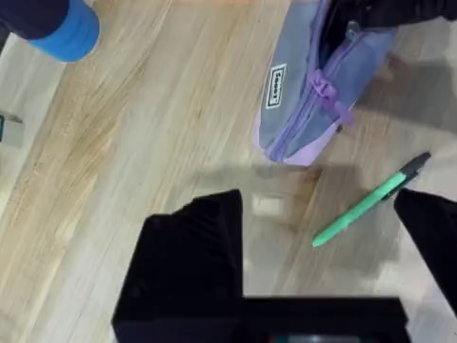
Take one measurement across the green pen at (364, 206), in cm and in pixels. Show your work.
Actual size ≈ 14.6 cm
Edges: (315, 246), (430, 155)
Apparent size = √((430 − 315)² + (246 − 155)²) = 147 px
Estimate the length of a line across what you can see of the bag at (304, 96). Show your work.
Actual size ≈ 13.2 cm
Edges: (273, 160), (341, 23)
Apparent size = √((341 − 273)² + (160 − 23)²) = 153 px
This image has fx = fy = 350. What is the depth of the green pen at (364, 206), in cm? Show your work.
Depth = focal length × actual size ÷ apparent size = 350 × 14.6 ÷ 147 = 34.8 cm
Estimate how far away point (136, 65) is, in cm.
39.7
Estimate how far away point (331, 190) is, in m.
0.36
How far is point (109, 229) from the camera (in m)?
0.39
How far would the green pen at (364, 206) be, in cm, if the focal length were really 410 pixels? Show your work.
Depth = focal length × actual size ÷ apparent size = 410 × 14.6 ÷ 147 = 40.7 cm
